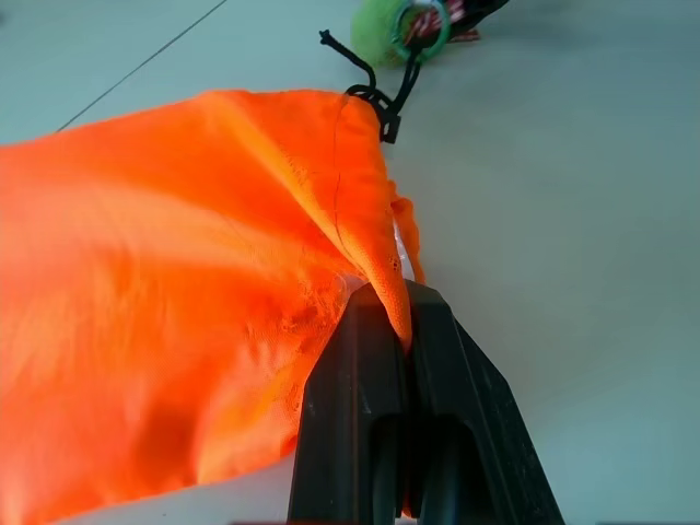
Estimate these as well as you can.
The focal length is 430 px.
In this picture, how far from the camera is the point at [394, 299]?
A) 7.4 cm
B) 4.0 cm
A) 7.4 cm
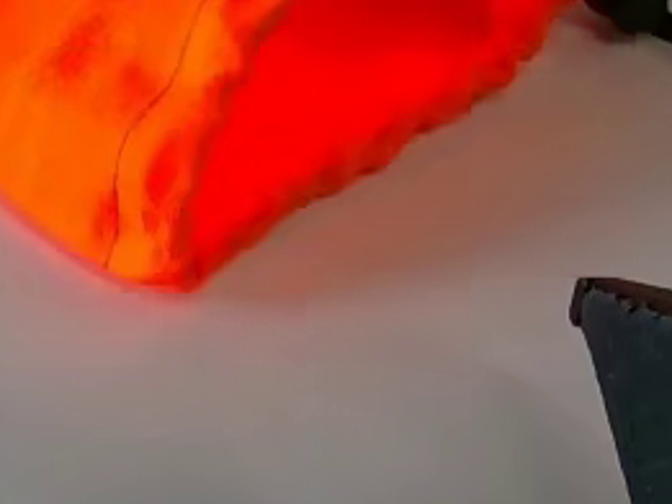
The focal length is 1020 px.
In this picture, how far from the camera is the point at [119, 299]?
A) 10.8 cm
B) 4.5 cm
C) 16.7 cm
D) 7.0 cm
C) 16.7 cm
